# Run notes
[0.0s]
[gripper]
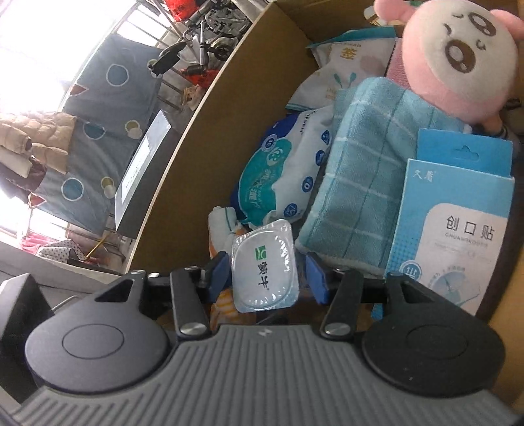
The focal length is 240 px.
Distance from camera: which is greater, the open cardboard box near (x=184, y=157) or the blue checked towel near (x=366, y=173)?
the open cardboard box
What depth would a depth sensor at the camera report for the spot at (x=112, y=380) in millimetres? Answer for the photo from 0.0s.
34 millimetres
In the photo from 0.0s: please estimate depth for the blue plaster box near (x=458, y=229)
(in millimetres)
111 millimetres
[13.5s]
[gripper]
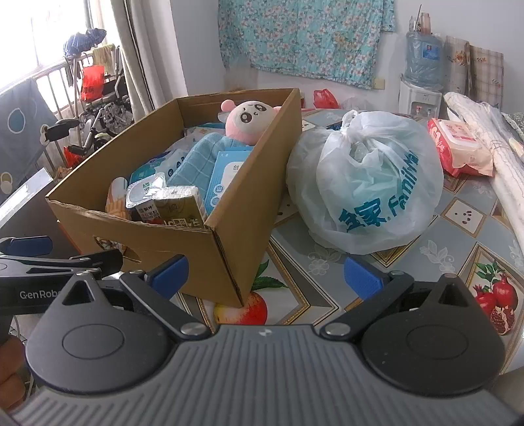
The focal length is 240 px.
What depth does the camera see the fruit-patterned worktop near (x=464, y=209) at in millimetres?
288 millimetres
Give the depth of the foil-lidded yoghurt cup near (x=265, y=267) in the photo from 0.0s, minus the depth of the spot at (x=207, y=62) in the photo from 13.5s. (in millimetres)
-1458 millimetres
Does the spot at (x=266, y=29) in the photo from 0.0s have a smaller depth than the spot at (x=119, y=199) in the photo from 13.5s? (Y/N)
Y
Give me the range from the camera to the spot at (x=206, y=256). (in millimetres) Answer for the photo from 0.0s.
261 millimetres
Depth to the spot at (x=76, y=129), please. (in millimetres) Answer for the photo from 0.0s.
1564 millimetres
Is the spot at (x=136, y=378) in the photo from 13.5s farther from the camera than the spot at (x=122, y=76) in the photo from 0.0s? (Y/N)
N
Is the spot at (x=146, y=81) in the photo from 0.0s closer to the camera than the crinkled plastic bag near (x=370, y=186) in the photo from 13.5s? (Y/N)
N
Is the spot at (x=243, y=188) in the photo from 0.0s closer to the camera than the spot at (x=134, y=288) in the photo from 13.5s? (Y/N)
N
